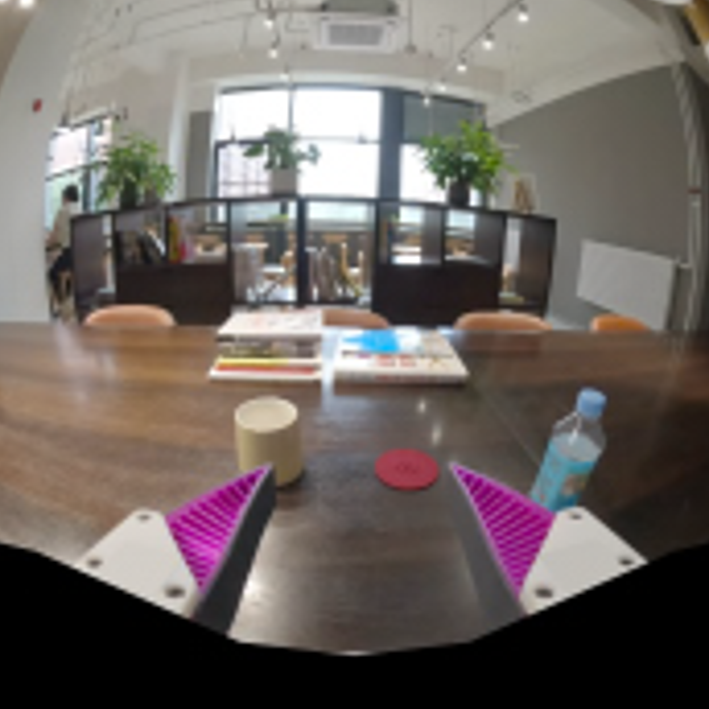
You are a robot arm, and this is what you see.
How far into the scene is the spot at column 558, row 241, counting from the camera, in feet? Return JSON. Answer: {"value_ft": 14}
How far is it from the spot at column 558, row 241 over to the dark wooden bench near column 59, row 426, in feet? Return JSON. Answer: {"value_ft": 17}
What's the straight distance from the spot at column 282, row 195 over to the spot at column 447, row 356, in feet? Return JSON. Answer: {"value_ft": 4}
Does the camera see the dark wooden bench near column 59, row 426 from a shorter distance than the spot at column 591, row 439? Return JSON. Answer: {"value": false}
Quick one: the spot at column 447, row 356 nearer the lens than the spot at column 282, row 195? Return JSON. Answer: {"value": true}
